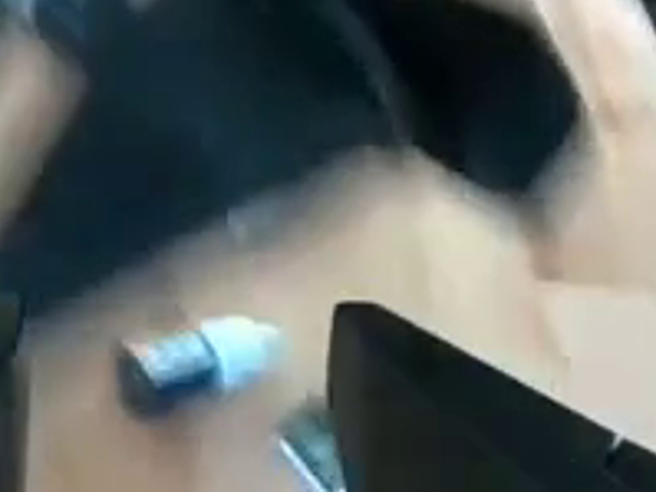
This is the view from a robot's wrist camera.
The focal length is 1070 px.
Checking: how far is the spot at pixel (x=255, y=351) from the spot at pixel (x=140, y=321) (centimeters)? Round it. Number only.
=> 4
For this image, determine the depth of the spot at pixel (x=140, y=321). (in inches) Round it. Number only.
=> 12
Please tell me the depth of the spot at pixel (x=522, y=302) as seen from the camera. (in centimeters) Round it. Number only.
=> 37
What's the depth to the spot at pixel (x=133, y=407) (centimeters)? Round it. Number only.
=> 30
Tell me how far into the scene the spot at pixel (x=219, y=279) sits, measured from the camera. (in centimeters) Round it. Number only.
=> 33
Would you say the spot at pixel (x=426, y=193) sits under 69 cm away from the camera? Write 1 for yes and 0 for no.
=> 1
